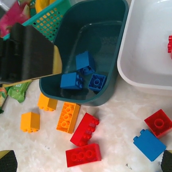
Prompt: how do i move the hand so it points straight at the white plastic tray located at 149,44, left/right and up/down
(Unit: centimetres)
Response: right by 12.7cm / up by 3.1cm

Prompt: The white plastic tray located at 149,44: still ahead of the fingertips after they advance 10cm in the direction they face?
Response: yes

